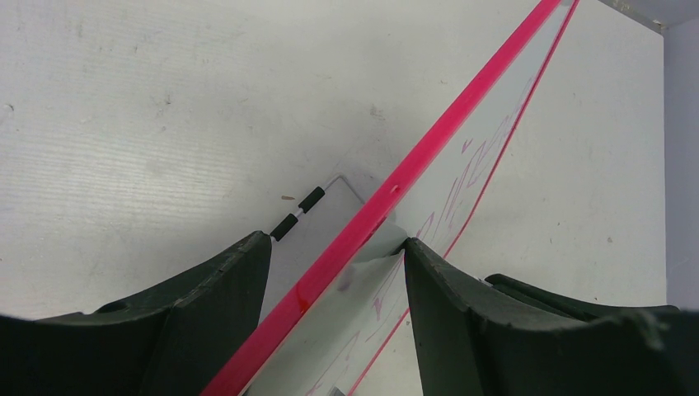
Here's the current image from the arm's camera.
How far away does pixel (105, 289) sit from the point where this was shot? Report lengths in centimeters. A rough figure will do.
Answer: Roughly 26 cm.
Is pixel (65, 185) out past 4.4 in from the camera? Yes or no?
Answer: yes
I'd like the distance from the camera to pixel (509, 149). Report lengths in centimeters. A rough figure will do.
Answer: Roughly 46 cm from the viewpoint.
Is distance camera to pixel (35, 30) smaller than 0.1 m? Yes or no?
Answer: no
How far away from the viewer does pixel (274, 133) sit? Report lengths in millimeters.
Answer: It's about 322 mm away.
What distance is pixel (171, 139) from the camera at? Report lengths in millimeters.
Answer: I'd estimate 284 mm.
